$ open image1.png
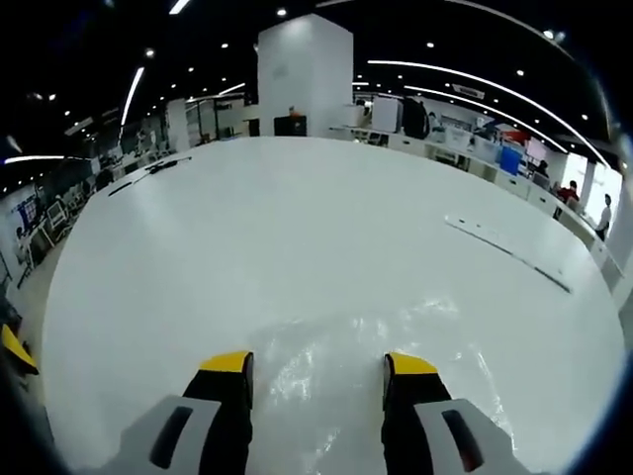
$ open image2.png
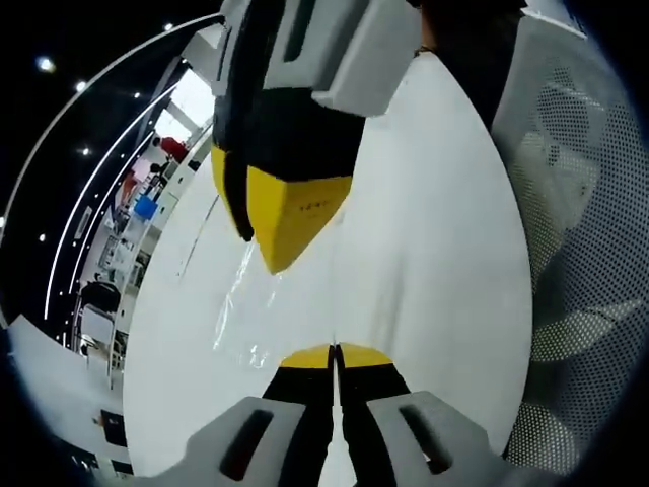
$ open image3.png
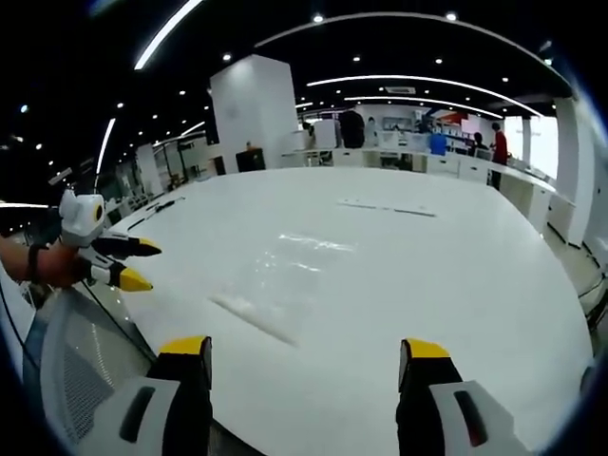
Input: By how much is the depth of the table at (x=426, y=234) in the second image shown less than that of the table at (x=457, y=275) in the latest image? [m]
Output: 0.088 m
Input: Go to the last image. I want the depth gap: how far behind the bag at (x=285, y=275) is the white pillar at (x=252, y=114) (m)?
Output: 2.003 m
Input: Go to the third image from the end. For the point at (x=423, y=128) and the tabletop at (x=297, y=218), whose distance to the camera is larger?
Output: The point at (x=423, y=128)
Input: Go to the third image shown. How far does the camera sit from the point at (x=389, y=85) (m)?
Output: 4.265 m
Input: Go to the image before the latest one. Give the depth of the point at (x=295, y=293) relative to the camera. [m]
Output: 0.221 m
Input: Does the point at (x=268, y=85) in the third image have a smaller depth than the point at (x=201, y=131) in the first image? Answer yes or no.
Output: Yes
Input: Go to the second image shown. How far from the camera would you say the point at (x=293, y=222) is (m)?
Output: 0.065 m
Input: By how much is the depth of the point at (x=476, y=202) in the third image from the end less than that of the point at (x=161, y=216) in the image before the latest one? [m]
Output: 1.468 m
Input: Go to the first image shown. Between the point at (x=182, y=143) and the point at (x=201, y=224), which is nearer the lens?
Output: The point at (x=201, y=224)
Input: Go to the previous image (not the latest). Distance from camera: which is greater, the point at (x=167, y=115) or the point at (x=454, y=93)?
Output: The point at (x=167, y=115)
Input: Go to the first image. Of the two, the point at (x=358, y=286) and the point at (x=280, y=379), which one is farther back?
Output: The point at (x=358, y=286)
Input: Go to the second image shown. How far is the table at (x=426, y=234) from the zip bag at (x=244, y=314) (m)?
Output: 0.229 m
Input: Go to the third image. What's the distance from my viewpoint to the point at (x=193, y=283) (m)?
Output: 0.339 m
